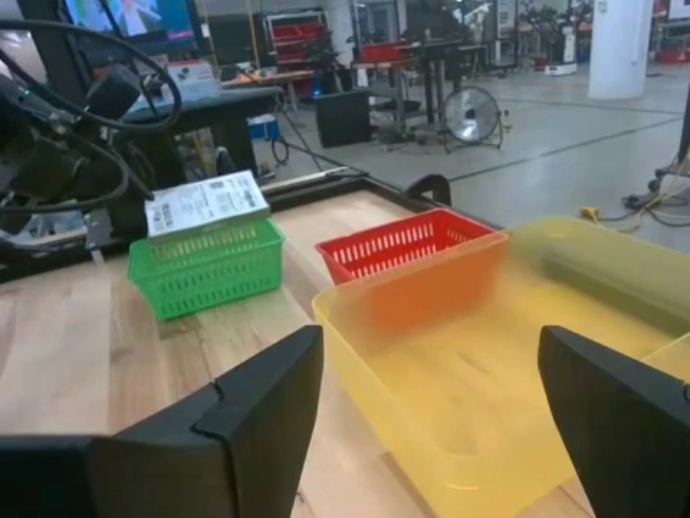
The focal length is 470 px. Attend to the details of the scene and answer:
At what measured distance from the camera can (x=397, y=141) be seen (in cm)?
491.7

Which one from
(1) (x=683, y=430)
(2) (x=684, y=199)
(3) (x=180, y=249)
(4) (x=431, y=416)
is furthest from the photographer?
(2) (x=684, y=199)

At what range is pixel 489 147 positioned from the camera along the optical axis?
4.254 m

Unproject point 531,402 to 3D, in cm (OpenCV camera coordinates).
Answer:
(12.6, 9.7, 30.4)

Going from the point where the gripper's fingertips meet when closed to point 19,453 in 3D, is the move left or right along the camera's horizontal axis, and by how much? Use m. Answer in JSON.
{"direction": "left", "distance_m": 0.045}

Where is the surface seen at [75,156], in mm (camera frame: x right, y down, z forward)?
(-228, -88, 419)

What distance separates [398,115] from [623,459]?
199.46 inches

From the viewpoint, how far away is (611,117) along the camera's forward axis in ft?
14.375

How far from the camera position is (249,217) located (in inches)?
19.06

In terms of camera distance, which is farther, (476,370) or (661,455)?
(476,370)

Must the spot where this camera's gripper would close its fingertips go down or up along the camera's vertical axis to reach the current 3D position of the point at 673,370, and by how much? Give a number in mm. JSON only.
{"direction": "down", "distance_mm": 44}

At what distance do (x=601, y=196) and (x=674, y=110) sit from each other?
7.572ft

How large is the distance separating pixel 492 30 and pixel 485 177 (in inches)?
77.87

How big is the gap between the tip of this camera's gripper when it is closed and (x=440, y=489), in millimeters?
149

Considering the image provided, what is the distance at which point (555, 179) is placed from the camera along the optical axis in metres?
3.293

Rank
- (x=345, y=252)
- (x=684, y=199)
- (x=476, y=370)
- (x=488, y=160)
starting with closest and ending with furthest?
(x=476, y=370) → (x=345, y=252) → (x=684, y=199) → (x=488, y=160)

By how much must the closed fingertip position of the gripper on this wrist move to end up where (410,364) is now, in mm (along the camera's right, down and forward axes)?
(31, 63, 254)

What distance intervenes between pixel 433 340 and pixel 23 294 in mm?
513

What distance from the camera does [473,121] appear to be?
14.274 feet

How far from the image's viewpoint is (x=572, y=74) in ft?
16.008

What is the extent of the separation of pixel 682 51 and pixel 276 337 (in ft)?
19.842

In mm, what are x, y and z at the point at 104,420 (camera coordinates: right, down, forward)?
(-178, 120, 361)

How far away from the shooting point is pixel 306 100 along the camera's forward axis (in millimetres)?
4944

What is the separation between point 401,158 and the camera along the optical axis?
4.387 meters

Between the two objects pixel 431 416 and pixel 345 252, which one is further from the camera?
pixel 345 252

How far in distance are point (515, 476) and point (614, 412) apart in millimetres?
167

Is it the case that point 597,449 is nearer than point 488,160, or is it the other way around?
point 597,449
